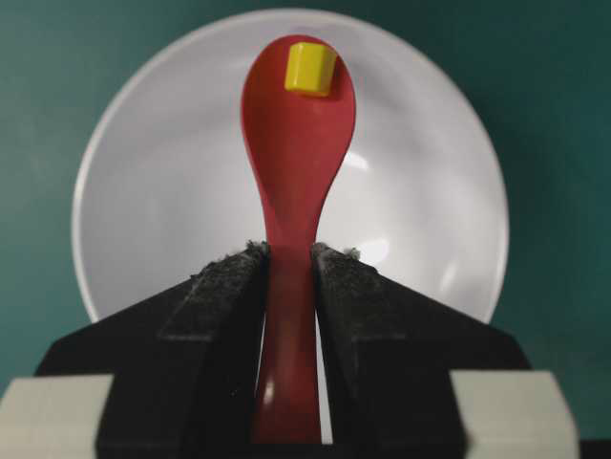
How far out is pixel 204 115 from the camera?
0.25 meters

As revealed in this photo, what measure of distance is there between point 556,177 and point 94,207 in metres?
0.20

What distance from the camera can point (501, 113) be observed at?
276 mm

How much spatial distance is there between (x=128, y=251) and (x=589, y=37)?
21.7 centimetres

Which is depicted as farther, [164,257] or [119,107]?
[164,257]

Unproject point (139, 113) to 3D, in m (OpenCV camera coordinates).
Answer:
(-0.059, -0.046, 0.226)

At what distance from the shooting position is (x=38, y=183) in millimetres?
293

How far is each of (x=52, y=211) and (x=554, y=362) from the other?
24.0 cm

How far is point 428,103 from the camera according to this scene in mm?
225

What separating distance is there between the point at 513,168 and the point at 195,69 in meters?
0.14

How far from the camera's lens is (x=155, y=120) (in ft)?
0.77

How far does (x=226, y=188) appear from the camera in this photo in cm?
26.5

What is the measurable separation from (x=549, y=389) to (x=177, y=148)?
0.642 feet

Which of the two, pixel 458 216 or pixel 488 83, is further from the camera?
pixel 488 83

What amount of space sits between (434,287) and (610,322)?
0.10 m

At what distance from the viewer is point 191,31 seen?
285 mm

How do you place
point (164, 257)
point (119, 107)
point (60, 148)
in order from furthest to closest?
point (60, 148), point (164, 257), point (119, 107)

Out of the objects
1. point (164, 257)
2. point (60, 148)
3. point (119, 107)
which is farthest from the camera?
point (60, 148)

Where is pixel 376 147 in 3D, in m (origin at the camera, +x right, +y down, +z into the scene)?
(0.031, -0.037, 0.255)

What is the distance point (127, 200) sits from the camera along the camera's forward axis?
23.6 cm

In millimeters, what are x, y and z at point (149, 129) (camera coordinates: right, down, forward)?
(-57, -41, 234)

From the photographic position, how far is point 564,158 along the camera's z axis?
0.28m

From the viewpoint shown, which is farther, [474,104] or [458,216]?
[474,104]
